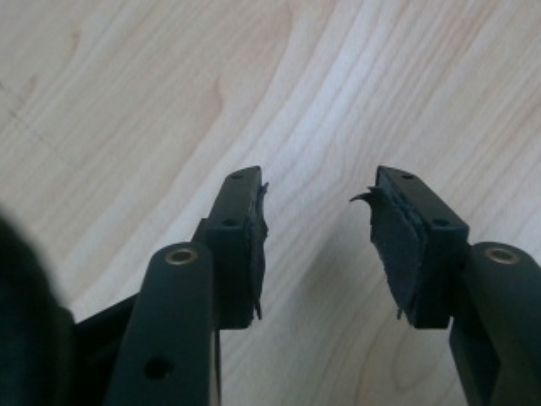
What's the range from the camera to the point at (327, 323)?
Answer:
about 12.3 cm
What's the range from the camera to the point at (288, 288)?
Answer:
about 13.0 cm
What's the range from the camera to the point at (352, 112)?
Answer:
about 14.6 cm
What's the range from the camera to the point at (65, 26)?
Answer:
about 21.1 cm
